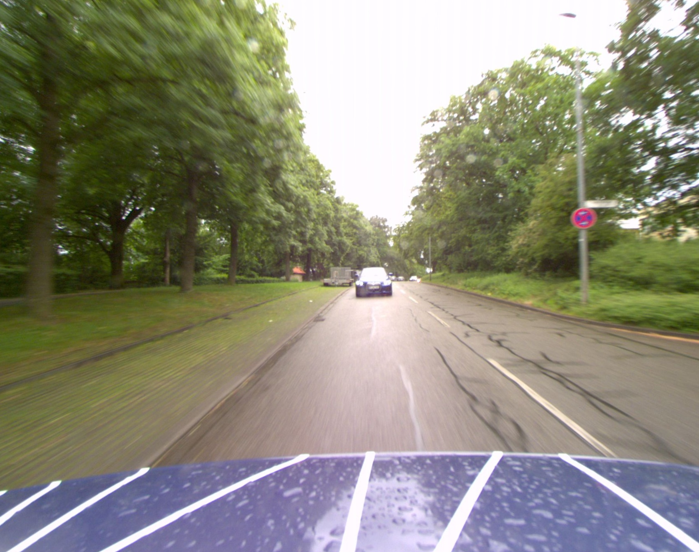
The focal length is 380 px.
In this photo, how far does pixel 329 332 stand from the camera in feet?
31.1

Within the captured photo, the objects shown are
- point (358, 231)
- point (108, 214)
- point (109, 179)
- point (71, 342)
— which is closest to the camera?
point (71, 342)

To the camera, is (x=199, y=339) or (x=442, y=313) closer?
(x=199, y=339)

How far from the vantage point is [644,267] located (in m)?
10.2

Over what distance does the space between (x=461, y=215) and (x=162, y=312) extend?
20.7m

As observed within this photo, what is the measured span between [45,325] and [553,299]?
1358 centimetres

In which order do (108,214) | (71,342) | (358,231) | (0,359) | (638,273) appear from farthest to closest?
1. (358,231)
2. (108,214)
3. (638,273)
4. (71,342)
5. (0,359)

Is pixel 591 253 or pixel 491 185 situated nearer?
pixel 591 253

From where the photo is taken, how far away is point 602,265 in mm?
11691

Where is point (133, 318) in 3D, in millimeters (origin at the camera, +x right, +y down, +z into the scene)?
(-5341, 1050, 9822)

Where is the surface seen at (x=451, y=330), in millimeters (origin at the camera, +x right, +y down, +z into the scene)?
(2478, 1295, 8909)

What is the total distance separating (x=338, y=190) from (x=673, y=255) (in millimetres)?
40795

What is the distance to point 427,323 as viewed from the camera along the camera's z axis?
391 inches

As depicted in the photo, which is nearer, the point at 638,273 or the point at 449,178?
the point at 638,273

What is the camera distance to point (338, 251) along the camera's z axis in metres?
44.8

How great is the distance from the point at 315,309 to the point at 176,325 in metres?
5.48

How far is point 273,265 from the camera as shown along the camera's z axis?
48.0 m

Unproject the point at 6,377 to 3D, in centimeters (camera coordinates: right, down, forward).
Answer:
(-468, 138, 553)

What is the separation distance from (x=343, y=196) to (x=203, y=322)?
1527 inches

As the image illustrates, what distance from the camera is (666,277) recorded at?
29.9 feet

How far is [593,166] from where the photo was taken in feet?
41.1

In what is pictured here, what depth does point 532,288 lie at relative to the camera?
15119mm

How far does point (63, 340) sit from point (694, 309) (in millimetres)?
12483
